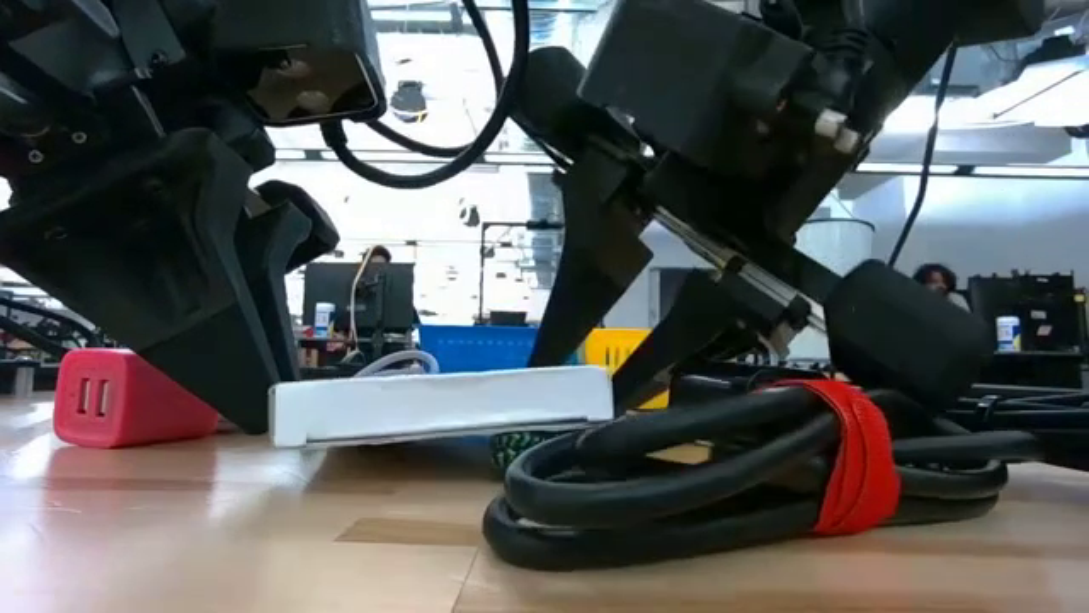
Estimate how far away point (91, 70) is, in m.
0.15
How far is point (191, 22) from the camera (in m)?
0.15
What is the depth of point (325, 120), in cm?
20.3
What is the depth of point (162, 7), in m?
0.15
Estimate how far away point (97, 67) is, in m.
0.15
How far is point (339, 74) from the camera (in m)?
0.18
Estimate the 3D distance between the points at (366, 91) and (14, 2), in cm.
9.4
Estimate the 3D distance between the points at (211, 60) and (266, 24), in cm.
2.1
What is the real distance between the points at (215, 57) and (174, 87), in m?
0.01
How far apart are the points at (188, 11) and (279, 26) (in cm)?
2.3
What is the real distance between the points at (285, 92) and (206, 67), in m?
0.03
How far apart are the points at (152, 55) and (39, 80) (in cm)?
3.0
